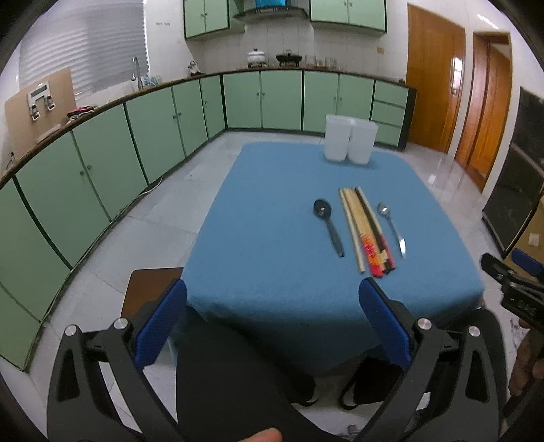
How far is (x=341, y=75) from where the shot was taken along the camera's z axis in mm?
1608

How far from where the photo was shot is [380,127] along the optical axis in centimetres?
184.8

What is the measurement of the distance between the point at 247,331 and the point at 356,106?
2.21 meters

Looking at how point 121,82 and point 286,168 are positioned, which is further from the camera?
point 121,82

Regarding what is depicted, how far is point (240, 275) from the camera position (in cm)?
30.7

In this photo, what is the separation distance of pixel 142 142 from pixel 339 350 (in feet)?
5.27

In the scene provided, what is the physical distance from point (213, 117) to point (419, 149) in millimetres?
2565

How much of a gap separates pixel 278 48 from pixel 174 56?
128.4cm

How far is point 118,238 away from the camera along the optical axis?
1.06 m

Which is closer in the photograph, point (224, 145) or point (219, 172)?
point (219, 172)

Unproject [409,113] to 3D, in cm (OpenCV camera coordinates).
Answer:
(141.9, -114.3, 162.0)

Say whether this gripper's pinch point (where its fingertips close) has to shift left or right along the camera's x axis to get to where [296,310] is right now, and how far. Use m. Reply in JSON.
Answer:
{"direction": "right", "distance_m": 0.032}

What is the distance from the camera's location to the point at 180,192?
1.40m

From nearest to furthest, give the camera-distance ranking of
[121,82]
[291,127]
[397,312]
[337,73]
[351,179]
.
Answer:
[397,312] → [351,179] → [121,82] → [337,73] → [291,127]

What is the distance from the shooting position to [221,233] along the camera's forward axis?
0.37 metres

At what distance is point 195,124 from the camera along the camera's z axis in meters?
1.74

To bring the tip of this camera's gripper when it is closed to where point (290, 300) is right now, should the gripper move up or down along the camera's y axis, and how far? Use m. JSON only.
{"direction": "down", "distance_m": 0.072}

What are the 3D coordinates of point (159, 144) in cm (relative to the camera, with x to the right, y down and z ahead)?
(-88.8, -61.3, 138.0)

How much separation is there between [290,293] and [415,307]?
0.20 metres

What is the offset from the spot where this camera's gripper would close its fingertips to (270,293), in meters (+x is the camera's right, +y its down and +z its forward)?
(-0.003, 0.064, 0.152)

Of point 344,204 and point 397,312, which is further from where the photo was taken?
point 344,204

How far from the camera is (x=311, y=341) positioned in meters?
0.29

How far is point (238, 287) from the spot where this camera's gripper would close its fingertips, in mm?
177

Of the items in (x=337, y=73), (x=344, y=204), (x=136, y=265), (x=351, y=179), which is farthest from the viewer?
(x=337, y=73)

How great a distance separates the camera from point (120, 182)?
3.637 ft

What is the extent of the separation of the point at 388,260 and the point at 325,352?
0.19 metres

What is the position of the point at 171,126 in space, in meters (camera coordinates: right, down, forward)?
(-0.836, -0.788, 1.445)
